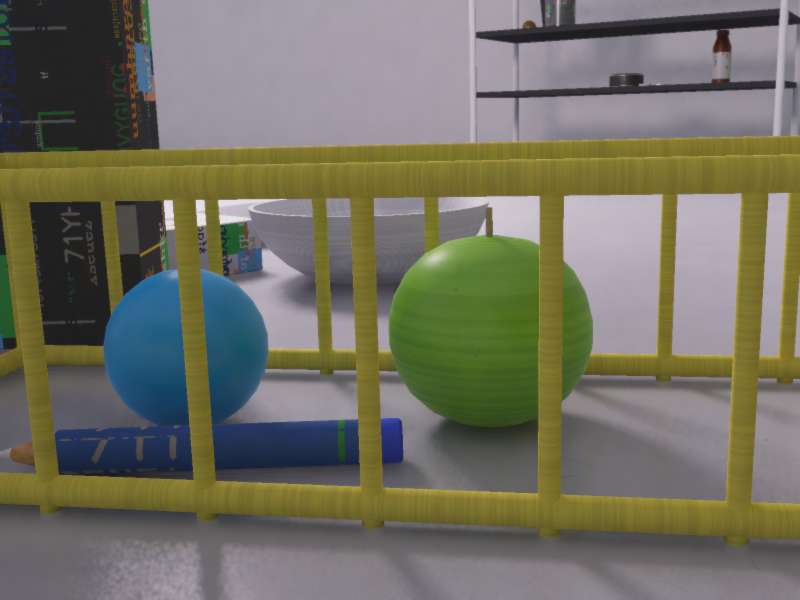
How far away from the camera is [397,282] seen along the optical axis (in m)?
0.580

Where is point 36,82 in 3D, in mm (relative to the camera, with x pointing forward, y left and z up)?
(413, 168, 101)

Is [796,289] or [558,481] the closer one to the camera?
[558,481]

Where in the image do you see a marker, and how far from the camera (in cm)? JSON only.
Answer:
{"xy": [227, 445], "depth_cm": 27.3}

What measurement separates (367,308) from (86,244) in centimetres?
25.0

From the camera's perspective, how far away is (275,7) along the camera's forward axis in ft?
11.308

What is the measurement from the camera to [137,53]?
0.436 metres

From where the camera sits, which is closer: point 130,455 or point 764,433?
point 130,455

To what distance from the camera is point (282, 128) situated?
353.7cm

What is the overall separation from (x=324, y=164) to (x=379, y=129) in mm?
3151

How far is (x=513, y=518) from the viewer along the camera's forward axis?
228mm

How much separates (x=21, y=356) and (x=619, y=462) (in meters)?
0.264

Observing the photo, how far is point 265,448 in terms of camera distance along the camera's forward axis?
0.273m

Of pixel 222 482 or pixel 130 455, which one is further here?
pixel 130 455

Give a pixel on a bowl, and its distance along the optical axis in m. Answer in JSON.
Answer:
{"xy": [390, 232], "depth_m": 0.530}

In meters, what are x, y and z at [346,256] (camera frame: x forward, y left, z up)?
(0.541, 0.032, 0.026)

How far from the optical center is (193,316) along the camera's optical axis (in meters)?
0.233

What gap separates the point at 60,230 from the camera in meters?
0.427

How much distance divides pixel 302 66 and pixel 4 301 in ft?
10.296
